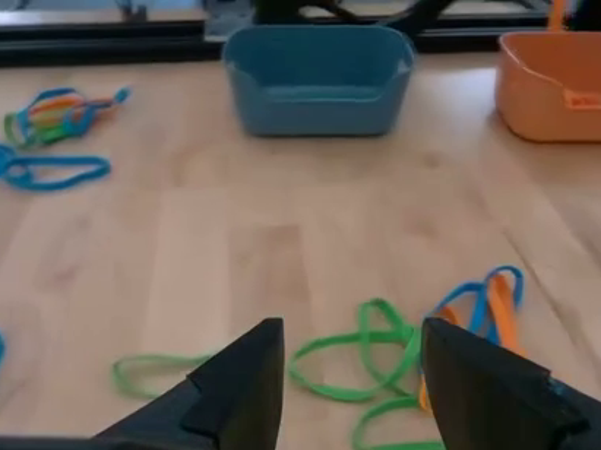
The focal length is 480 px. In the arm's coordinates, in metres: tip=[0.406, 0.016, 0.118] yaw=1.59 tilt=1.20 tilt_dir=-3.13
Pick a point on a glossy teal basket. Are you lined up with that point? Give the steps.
Glossy teal basket: at (316, 75)
Where the gripper would land, going straight down: below the image
Gap right in the image ≈ -0.006 m
Gap up in the image ≈ 0.384 m
Image right, in the arm's axes = (cos(yaw), sin(yaw)) = (cos(1.59), sin(1.59)) = (-0.019, 1.000)
Image up, in the arm's axes = (-sin(yaw), cos(yaw)) = (-1.000, -0.019)
Move = gap right * image right + gap up * image up = -0.006 * (-0.019, 1.000) + 0.384 * (-1.000, -0.019) = (-0.384, -0.013) m
Goal = tip + move = (0.406, 0.016) + (-0.384, -0.013) = (0.022, 0.003) m
Length of the move = sqrt((-0.384)^2 + (-0.013)^2) = 0.384 m
Lined up (within 0.02 m)? 0.384 >= 0.02, so no
